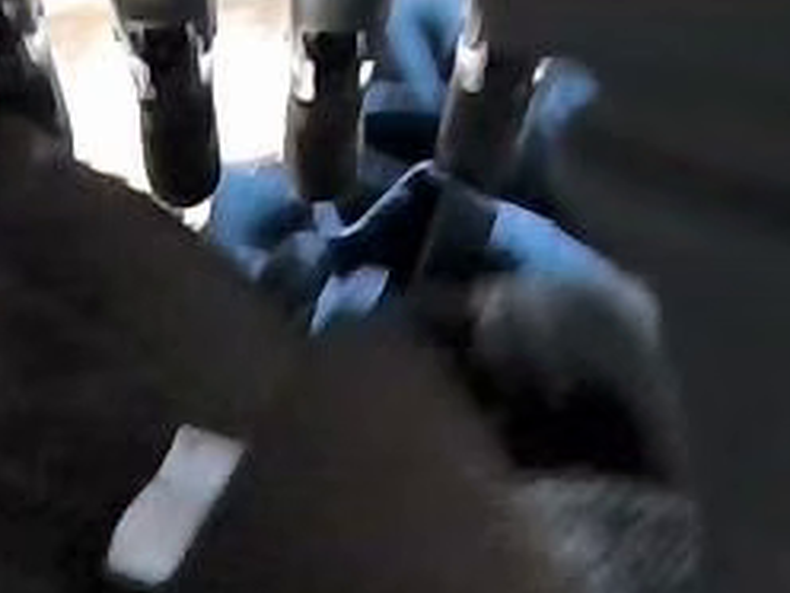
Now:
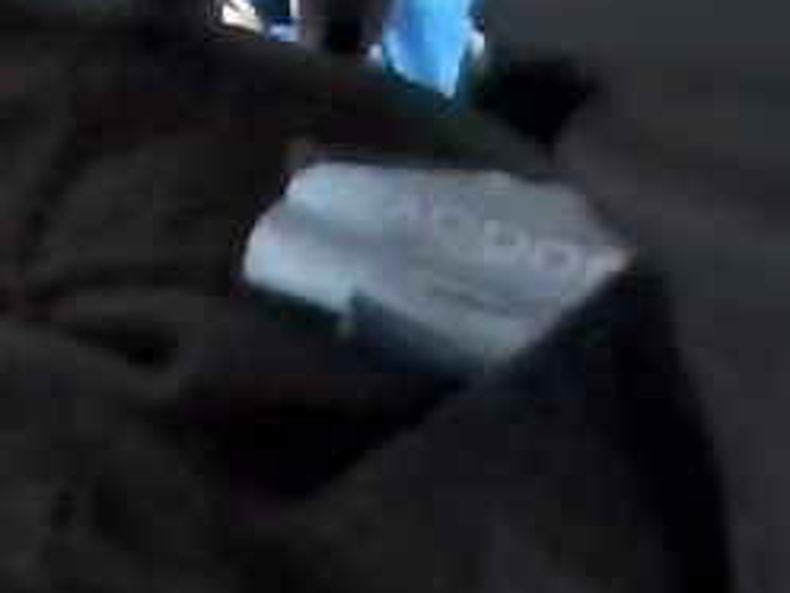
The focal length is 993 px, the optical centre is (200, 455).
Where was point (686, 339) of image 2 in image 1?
on the gripper
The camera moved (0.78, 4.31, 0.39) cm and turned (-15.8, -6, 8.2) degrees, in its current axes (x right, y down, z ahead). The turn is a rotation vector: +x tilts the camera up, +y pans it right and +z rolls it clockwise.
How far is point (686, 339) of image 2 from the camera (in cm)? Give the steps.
In image 1: it moves with the camera, so can't triangulate
Estimated depth ≈ 6.2 cm
